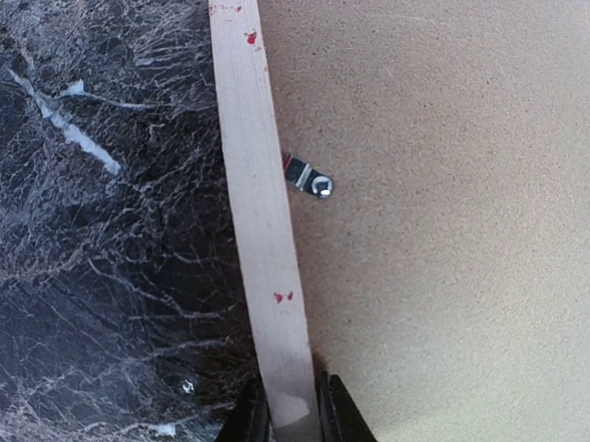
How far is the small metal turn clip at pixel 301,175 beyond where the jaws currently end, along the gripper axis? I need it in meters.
Approximately 0.032 meters.
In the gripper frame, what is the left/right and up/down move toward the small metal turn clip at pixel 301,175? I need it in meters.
Right: 0.002 meters / up: 0.061 meters.
